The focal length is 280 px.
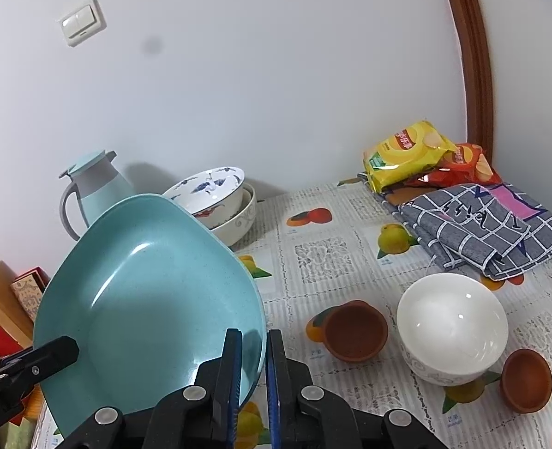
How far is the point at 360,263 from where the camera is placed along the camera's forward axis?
15.49 inches

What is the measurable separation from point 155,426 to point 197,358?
2.90 inches

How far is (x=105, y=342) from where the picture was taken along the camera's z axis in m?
0.137

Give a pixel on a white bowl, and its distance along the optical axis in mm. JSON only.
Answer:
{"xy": [451, 325], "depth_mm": 265}

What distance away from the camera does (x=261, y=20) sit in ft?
1.473

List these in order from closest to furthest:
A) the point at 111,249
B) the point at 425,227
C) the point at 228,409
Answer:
the point at 228,409 → the point at 111,249 → the point at 425,227

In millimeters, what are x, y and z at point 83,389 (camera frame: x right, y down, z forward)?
(-115, 95, 120)

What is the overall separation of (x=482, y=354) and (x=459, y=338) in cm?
3.8

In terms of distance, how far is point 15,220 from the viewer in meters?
0.552

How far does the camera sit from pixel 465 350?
0.237 metres

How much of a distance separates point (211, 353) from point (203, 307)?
0.91 inches

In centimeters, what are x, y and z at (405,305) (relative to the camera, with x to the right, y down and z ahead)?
(13.1, 7.6, 25.6)

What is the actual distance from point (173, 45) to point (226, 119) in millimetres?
195

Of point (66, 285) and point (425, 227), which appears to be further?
point (425, 227)

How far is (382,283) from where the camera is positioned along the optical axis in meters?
0.354

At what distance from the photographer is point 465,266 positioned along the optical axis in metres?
0.331

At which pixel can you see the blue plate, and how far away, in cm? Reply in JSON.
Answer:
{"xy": [151, 302], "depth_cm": 14.3}

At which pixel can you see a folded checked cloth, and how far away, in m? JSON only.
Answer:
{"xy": [483, 228], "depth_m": 0.348}

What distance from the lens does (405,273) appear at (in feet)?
1.173

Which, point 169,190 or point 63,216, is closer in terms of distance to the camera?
point 63,216
